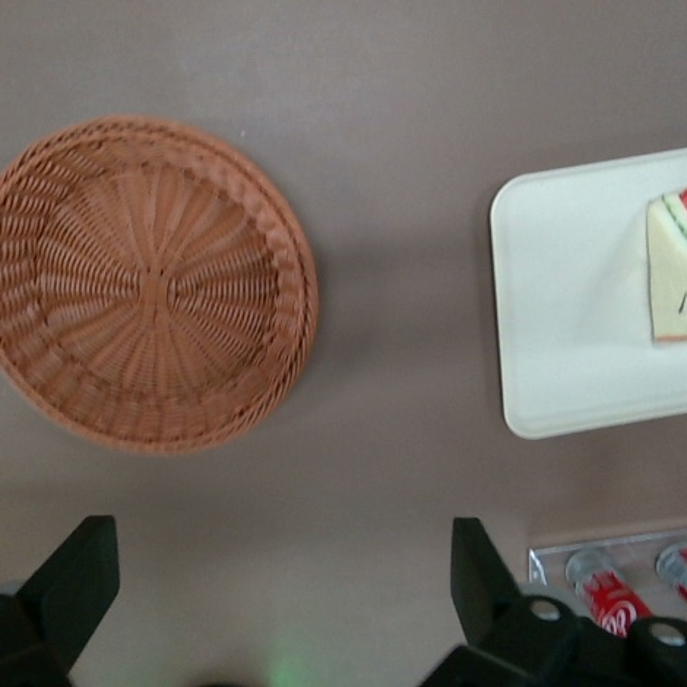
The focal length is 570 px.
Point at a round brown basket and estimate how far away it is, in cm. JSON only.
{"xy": [143, 285], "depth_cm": 51.4}
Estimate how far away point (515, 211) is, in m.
0.524
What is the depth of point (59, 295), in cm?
51.6
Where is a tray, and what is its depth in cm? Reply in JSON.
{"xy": [582, 364], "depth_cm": 57.7}
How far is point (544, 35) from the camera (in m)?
0.480
